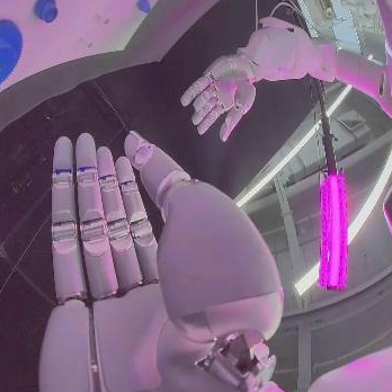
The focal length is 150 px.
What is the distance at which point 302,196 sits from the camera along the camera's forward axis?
261.6 centimetres

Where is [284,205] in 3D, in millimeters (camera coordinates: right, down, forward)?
(1550, 136, 2437)

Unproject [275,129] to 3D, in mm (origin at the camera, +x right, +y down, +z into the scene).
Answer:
(706, -450, 1197)

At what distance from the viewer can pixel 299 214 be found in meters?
2.48

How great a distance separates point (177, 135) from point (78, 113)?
656mm

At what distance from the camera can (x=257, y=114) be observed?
3.603 feet

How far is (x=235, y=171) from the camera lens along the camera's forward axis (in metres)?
1.24

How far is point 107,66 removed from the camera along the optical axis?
28.9 cm

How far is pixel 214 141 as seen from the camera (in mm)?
1103

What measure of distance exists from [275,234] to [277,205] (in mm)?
449

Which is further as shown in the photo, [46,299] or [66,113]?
[66,113]

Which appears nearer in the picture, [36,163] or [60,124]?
[36,163]

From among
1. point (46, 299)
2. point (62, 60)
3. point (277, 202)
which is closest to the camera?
point (62, 60)

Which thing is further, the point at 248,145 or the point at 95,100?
the point at 248,145

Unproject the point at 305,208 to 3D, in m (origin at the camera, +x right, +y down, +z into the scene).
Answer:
(2.079, 0.182, 2.485)

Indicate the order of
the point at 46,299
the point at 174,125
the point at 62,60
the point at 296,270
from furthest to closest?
the point at 296,270, the point at 174,125, the point at 46,299, the point at 62,60

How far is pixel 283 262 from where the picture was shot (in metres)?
2.42

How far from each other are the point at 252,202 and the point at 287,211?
628 mm

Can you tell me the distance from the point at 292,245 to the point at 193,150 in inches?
79.14

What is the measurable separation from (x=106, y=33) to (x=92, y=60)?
62 millimetres

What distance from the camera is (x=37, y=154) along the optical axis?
415mm

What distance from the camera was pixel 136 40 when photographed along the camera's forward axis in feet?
0.97

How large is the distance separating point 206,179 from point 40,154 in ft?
3.60
